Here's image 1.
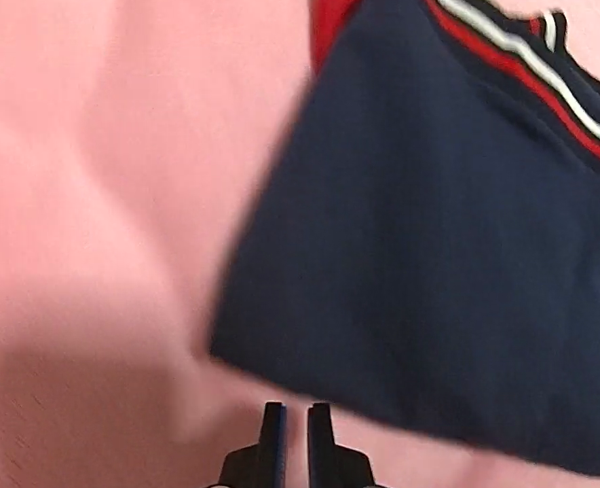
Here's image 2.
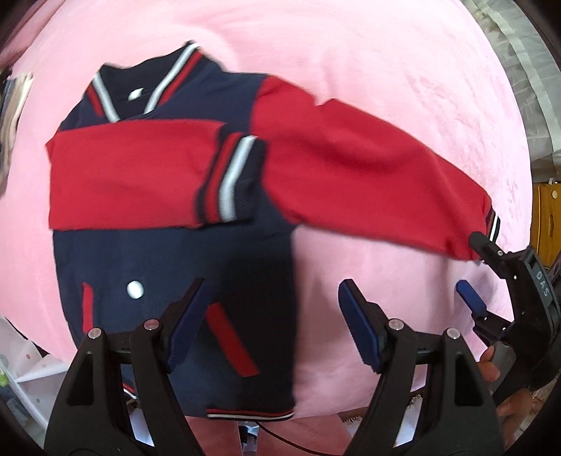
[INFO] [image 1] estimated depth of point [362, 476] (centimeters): 8.3
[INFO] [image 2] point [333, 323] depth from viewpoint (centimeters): 19.2
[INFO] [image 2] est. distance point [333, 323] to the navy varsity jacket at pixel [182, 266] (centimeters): 15.2
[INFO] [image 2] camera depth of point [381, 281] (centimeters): 19.7
